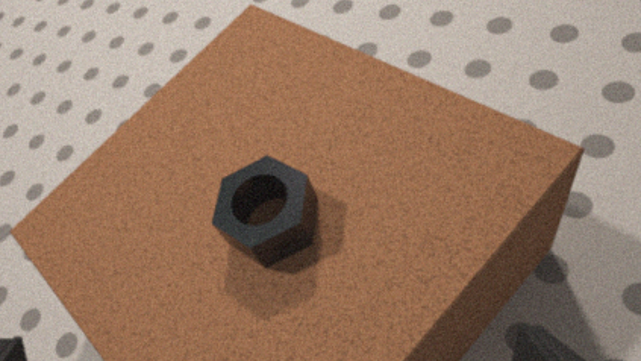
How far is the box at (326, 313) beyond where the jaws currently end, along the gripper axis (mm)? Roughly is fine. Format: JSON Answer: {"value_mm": 57}
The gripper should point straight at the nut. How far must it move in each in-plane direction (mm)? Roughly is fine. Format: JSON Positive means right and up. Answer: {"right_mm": -3, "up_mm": 2}
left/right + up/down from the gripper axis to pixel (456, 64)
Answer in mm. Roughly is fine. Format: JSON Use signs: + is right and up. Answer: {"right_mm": 110, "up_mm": 36}
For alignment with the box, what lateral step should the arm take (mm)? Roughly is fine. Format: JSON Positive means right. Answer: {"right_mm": 19}
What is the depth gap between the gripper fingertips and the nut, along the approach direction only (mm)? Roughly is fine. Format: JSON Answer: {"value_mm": 94}
